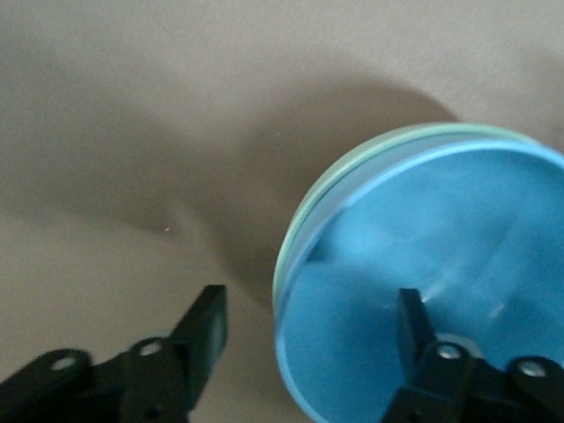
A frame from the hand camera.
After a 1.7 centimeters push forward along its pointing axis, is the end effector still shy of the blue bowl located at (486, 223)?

Yep

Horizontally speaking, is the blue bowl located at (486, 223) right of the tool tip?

Yep

